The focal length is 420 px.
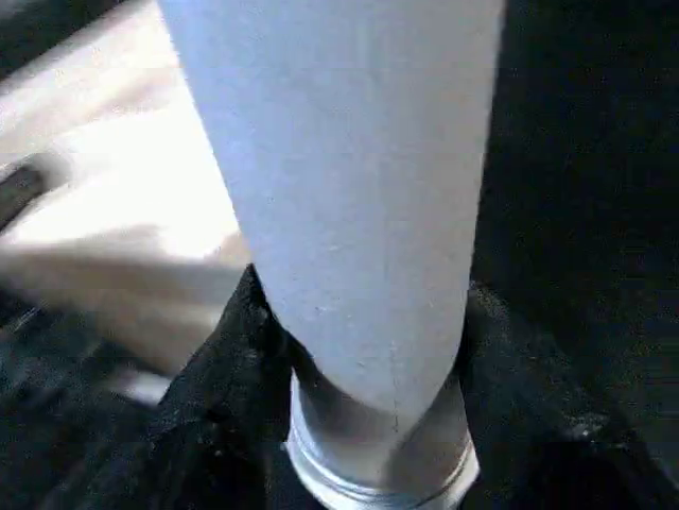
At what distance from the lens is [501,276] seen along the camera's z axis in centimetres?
20.3

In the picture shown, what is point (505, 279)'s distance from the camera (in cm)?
20.2

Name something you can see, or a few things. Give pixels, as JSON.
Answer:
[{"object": "leg", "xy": [340, 181]}]

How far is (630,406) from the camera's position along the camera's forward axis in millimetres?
155

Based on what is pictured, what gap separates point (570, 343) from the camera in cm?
17.5
